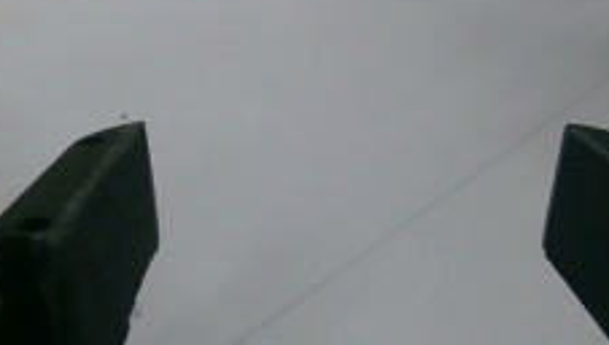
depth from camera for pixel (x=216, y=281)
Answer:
23.8 centimeters
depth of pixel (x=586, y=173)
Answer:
9.8 centimeters
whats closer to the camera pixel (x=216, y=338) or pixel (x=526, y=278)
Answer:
pixel (x=216, y=338)
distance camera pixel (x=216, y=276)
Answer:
24.0 centimeters
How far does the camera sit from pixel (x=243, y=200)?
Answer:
26.7 centimeters
